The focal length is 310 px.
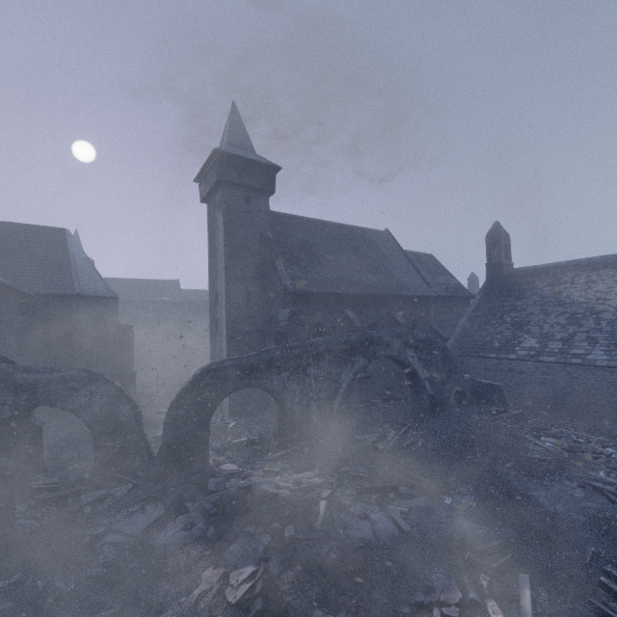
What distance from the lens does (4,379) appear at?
9.33m

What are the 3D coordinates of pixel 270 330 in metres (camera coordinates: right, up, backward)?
(-2.26, -1.29, -18.28)

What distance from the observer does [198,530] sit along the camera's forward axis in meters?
7.62

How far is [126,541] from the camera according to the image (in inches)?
285

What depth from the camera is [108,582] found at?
6.21 m

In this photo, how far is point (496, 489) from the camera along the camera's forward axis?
360 inches

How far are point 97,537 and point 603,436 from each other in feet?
61.4

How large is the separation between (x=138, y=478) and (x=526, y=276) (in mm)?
26704

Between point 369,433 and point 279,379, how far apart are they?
202 inches

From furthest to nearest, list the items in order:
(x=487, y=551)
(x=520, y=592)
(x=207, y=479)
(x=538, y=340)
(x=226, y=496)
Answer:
(x=538, y=340) > (x=207, y=479) > (x=226, y=496) > (x=487, y=551) > (x=520, y=592)

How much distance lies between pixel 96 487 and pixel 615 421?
21344mm

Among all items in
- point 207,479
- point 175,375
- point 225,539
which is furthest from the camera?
point 175,375

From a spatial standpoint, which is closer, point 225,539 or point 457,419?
point 225,539

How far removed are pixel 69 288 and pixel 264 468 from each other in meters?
16.3

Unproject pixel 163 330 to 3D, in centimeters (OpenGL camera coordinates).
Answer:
(-1699, -254, -3612)

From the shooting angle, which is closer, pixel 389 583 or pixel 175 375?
pixel 389 583

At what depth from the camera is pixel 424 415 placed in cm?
1608

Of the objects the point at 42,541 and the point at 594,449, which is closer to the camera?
the point at 42,541

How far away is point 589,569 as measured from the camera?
6363 mm

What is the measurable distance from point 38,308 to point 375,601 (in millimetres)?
21348

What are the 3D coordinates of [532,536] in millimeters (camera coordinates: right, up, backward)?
(5089, -5176, -7004)

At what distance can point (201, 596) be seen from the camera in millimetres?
5816

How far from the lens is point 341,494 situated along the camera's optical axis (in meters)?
9.48
